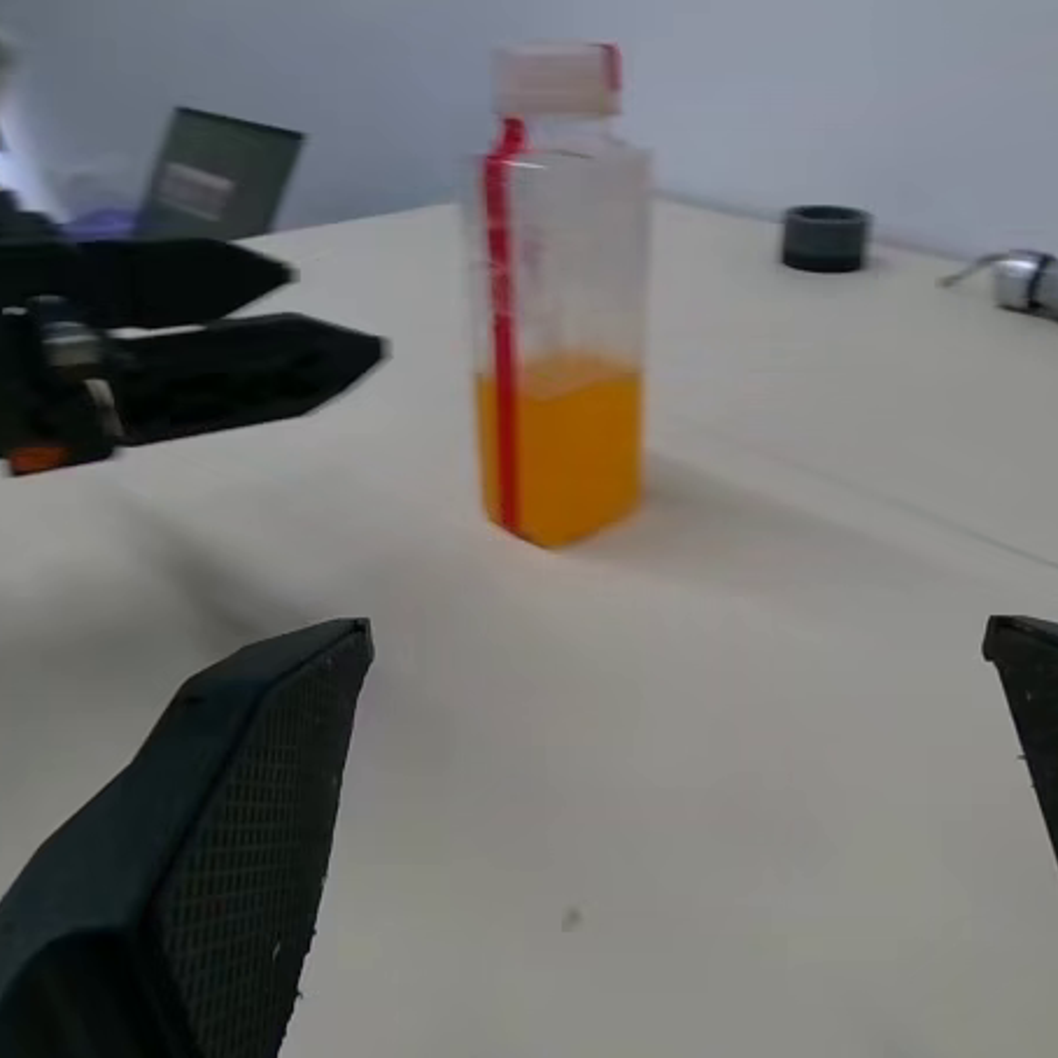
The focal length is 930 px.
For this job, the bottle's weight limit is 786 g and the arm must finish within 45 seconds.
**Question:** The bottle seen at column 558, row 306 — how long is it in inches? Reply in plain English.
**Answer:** Measured along its longest side, the bottle seen at column 558, row 306 is about 6.6 inches.

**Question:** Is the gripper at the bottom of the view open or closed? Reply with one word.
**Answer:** Open

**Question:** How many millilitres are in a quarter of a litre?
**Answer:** 250 millilitres

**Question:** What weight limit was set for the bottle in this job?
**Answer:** The weight limit for the bottle is 786 g.

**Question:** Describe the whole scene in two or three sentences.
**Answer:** A pale tabletop against a light wall holds a clear bottle with a red stripe and some orange liquid inside. A second black gripper reaches in from the left, and a short dark cylinder and a silvery object sit towards the right. The fingers of the camera's own gripper show at the lower left and right edges.

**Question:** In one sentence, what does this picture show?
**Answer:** A clear bottle partly filled with orange liquid stands on a pale table, with dark gripper fingers in the foreground.

